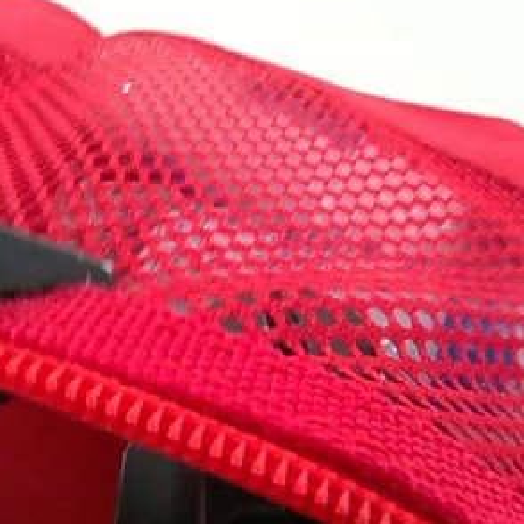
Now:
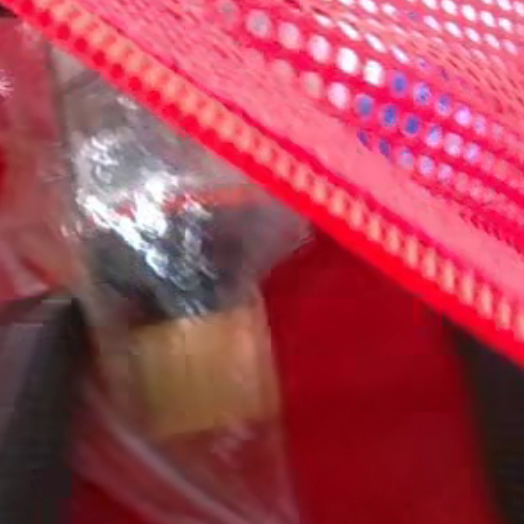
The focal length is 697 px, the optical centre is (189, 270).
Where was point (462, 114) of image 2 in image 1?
moved
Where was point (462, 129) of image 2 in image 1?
moved
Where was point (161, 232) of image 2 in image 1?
out of view
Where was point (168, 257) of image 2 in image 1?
out of view
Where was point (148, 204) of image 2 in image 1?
out of view
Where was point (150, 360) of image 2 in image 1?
out of view
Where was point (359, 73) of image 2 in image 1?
moved
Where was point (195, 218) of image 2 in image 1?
out of view
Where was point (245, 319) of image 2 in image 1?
out of view
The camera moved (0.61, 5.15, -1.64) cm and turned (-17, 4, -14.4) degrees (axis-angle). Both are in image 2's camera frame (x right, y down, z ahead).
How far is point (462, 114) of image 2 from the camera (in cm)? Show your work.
In image 1: it moved, so can't triangulate
Estimated depth ≈ 9.1 cm
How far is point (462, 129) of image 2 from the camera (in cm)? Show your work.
In image 1: it moved, so can't triangulate
Estimated depth ≈ 9.1 cm
